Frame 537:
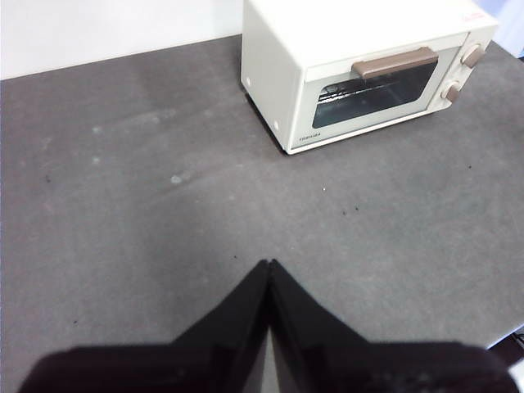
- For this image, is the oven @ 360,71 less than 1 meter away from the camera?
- Yes
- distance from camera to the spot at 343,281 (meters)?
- 0.528 meters
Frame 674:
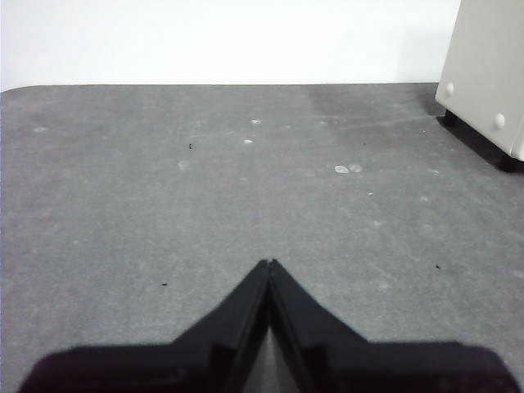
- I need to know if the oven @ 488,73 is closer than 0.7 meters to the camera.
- Yes
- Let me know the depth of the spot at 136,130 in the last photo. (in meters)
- 0.521 meters
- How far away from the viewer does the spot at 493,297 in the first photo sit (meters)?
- 0.534 meters
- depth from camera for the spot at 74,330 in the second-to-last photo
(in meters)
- 0.464 meters
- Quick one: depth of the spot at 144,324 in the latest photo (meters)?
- 0.253 meters
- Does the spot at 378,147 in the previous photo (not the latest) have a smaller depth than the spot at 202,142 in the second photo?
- No
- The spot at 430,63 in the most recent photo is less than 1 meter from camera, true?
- Yes
